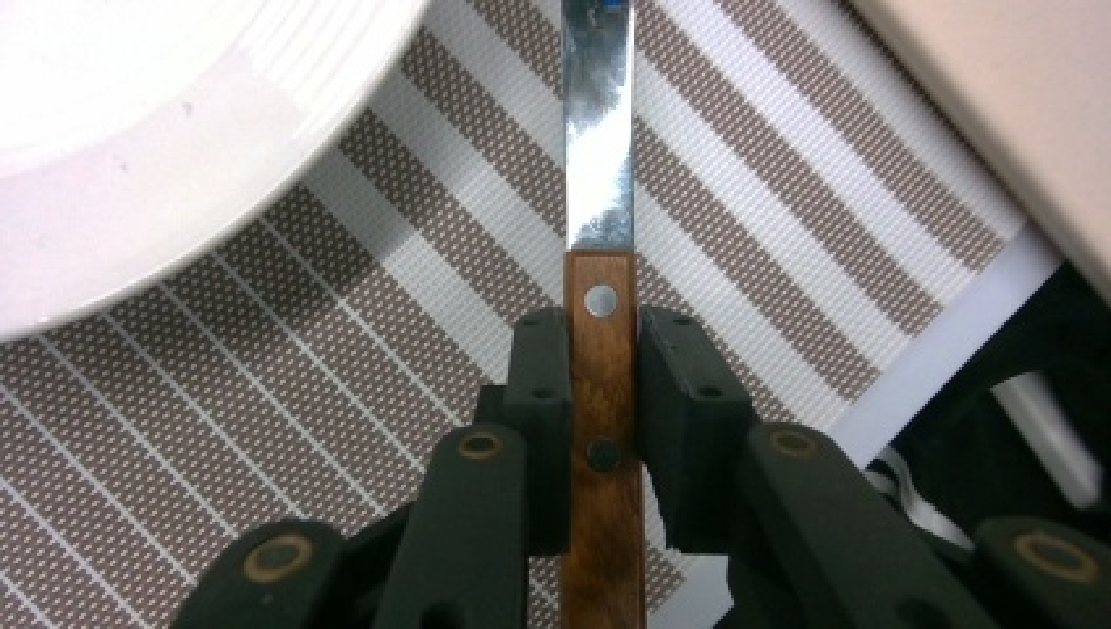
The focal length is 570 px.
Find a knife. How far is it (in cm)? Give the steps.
Location: (603, 562)
Opposite edges: (569, 314), (635, 314)
Size in the image = 635 - 569 = 66 px
Real size ≈ 1.1 cm
Distance = focal length · real size / size in the image = 570 · 1.1 / 66 = 9.5 cm
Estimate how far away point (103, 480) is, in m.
0.127
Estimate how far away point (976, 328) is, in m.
0.143
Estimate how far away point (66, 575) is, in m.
0.125
